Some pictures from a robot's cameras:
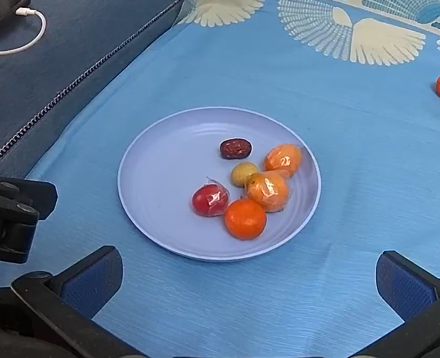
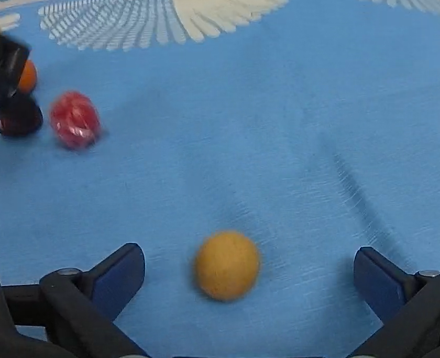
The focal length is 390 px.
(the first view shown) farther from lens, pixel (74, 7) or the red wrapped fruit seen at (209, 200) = Pixel (74, 7).
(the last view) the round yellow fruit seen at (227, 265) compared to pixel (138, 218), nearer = The round yellow fruit seen at (227, 265).
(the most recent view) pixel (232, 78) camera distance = 25cm.
